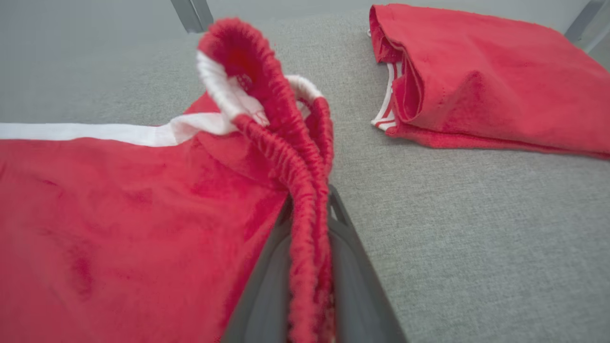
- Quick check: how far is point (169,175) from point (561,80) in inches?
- Approximately 11.6 inches.
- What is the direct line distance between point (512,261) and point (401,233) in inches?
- I get 2.4 inches.
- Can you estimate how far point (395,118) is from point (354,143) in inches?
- About 1.3 inches.
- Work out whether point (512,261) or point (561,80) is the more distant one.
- Probably point (561,80).
